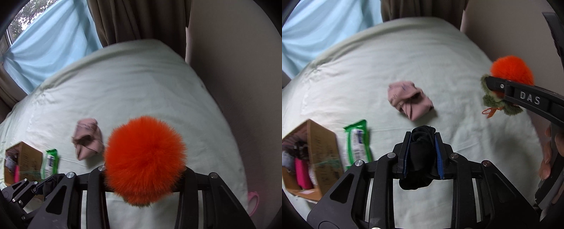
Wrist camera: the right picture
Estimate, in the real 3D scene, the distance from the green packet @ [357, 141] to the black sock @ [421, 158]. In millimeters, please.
~161mm
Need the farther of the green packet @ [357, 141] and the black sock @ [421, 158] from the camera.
The green packet, by depth.
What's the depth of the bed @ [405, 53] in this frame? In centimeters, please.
Around 32cm.
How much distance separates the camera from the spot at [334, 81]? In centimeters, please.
Maybe 27cm.
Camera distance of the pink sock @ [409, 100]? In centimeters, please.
I'd say 21cm.
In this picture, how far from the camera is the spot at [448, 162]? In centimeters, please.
Maybe 7cm.
